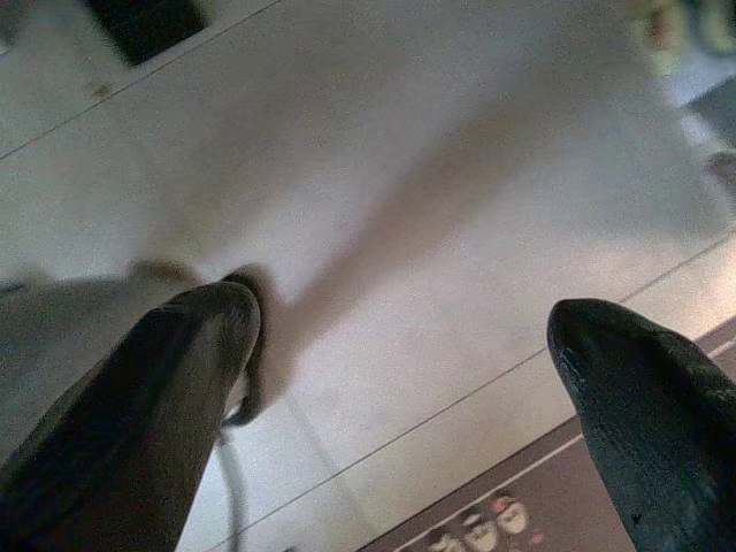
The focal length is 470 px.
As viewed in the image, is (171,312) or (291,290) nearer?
(171,312)

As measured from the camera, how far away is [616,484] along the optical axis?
0.079m

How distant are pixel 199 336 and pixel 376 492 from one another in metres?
0.672

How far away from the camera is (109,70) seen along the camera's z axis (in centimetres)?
59.9

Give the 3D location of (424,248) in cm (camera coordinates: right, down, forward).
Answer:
(7.7, -3.0, 63.8)

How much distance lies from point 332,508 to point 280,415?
15.8cm

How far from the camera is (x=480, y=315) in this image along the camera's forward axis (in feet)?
2.160

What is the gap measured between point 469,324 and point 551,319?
0.571 metres

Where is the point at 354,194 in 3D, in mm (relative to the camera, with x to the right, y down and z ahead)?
(-18, -102, 628)

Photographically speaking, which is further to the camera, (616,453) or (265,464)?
(265,464)

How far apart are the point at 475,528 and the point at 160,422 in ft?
2.372

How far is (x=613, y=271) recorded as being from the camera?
2.202 ft

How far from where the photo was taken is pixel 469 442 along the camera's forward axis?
67.8cm

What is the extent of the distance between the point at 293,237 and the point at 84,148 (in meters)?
0.294

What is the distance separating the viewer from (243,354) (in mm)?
100

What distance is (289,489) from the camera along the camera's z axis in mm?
655

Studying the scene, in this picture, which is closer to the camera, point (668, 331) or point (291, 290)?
point (668, 331)

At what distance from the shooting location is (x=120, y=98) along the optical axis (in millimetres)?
599

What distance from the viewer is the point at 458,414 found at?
2.202ft

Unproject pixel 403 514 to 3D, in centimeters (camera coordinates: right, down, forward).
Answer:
(5.0, 35.4, 67.5)
